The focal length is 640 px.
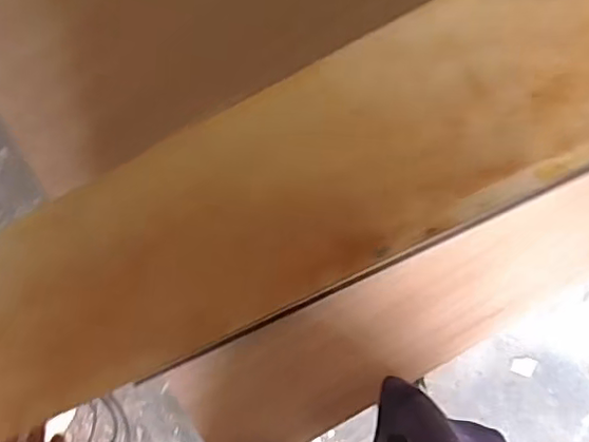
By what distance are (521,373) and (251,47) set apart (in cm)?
81.1

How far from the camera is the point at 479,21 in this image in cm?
40.6

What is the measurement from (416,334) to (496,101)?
473mm

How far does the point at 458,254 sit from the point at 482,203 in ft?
1.36

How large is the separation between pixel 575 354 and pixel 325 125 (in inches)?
40.27

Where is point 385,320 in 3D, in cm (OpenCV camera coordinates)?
(12.2, 13.3, 82.0)

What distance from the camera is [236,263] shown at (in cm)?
41.4

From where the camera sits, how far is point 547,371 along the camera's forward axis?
122.3 centimetres

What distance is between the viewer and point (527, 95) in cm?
40.1

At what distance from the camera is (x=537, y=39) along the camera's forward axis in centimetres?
39.9

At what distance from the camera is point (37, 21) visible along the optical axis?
2.915 feet

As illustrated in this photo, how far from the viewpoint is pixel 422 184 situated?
408 millimetres

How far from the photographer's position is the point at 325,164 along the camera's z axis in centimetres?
41.3

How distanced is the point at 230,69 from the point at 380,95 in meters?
0.53

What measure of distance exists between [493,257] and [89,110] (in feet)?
1.88

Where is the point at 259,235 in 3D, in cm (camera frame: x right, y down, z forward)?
(-2.2, 1.2, 41.1)

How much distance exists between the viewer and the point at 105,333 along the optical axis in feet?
1.41

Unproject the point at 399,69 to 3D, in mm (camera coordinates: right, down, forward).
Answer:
(67, -93, 414)
